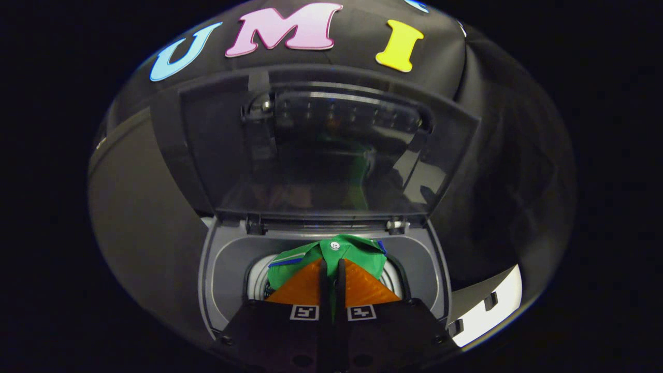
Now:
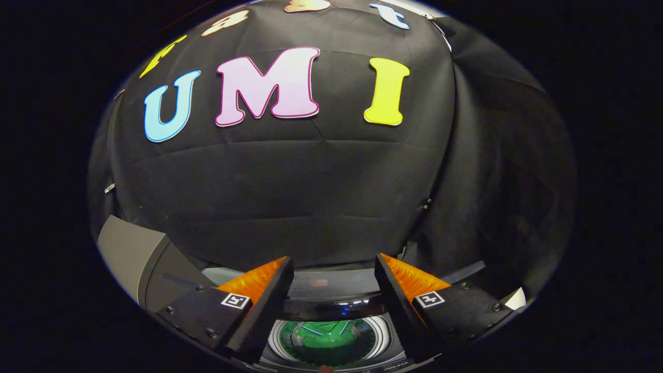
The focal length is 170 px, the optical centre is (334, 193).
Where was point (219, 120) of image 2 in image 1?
[230, 52]
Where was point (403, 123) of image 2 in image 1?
[412, 71]
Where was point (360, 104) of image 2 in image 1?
[374, 49]
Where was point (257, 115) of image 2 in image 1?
[270, 46]
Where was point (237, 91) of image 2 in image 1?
[255, 30]
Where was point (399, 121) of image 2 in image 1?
[408, 69]
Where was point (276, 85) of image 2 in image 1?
[296, 25]
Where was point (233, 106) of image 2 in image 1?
[248, 41]
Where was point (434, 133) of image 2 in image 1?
[441, 88]
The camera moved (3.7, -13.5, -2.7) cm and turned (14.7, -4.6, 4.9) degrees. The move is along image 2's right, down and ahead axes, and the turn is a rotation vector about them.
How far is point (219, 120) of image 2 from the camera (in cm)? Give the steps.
In image 1: (230, 52)
Lens distortion: too large to triangulate
Estimated depth ≈ 44.2 cm
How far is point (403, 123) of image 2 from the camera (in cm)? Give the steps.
In image 1: (412, 71)
Lens distortion: too large to triangulate
Estimated depth ≈ 57.5 cm
